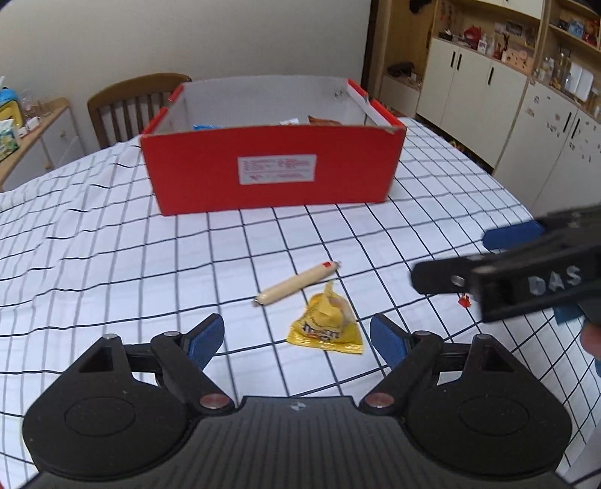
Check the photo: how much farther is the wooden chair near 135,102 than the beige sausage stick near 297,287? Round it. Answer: Estimated 60 centimetres.
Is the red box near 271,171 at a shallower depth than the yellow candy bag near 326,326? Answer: No
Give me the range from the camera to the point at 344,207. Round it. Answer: I'd say 34 centimetres.
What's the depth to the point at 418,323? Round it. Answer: It's roughly 24 centimetres from the lens.
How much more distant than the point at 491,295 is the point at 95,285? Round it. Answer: The point at 95,285 is 15 centimetres farther back.
